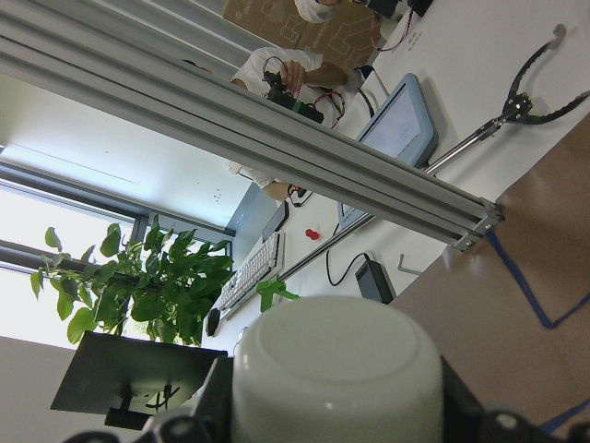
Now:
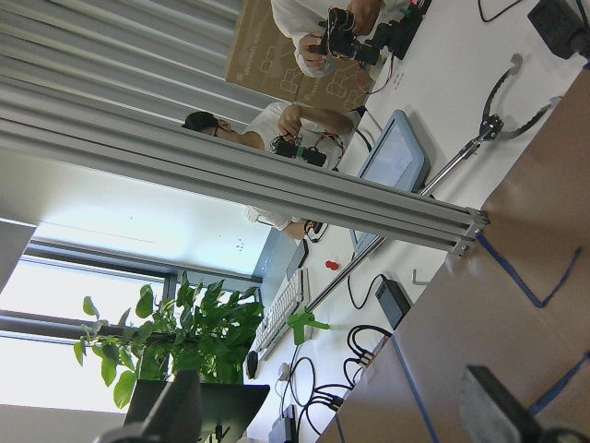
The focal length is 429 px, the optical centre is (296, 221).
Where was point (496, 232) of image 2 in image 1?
[510, 231]
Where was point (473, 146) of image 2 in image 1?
[492, 126]
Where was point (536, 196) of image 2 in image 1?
[567, 197]
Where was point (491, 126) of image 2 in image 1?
[518, 107]
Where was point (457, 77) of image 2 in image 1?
[484, 45]
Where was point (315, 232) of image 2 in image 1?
[299, 195]
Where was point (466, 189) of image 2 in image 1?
[474, 175]
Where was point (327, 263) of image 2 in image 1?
[307, 231]
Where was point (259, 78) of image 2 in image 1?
[259, 20]
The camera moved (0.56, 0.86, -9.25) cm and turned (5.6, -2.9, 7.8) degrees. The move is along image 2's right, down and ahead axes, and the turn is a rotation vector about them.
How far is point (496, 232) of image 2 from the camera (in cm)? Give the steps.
Same point in image 1: (510, 231)
Lens distortion: small
With the camera's turn undone = (510, 231) rotated by (-5.6, 2.9, -7.8) degrees = (541, 242)
Disparity in x = 541 - 496 = 45 px
Pixels from centre = 541 - 296 = 245 px
Depth = (focal length · move right - pixels from centre · move ahead) / disparity = (429 · 0.56 - 245 · (-9.25)) / 45 = (240.24 - (-2266.25)) / 45 = 2506.49 / 45 = 55.7 cm
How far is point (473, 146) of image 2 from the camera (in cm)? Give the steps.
Same point in image 1: (492, 126)
Lens distortion: small
With the camera's turn undone = (492, 126) rotated by (-5.6, 2.9, -7.8) degrees = (503, 140)
Disparity in x = 503 - 473 = 30 px
Pixels from centre = 503 - 296 = 207 px
Depth = (focal length · move right - pixels from centre · move ahead) / disparity = (429 · 0.56 - 207 · (-9.25)) / 30 = (240.24 - (-1914.75)) / 30 = 2154.99 / 30 = 71.8 cm
